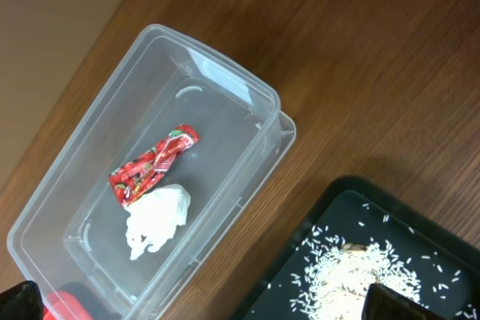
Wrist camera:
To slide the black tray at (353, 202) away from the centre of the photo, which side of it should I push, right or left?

left

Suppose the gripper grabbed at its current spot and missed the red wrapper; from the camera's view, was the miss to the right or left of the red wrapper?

right

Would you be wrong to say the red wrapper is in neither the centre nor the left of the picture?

yes

